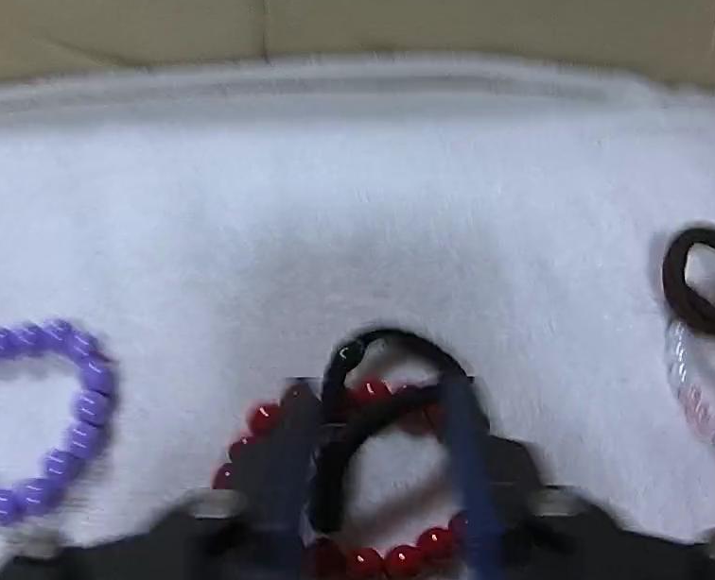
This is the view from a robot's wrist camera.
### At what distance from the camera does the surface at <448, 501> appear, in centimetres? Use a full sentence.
From the lens, the surface at <448, 501> is about 13.9 cm away.

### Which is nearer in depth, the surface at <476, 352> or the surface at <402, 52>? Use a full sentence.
Of the surface at <476, 352> and the surface at <402, 52>, the camera is closer to the surface at <476, 352>.

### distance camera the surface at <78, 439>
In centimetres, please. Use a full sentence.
The distance between the lens and the surface at <78, 439> is 12.9 cm.

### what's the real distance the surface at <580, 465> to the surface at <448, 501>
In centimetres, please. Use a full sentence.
distance from the surface at <580, 465> to the surface at <448, 501> is roughly 4.2 cm

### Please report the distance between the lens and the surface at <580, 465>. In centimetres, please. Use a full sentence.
The image puts the surface at <580, 465> at a depth of 15.1 cm.

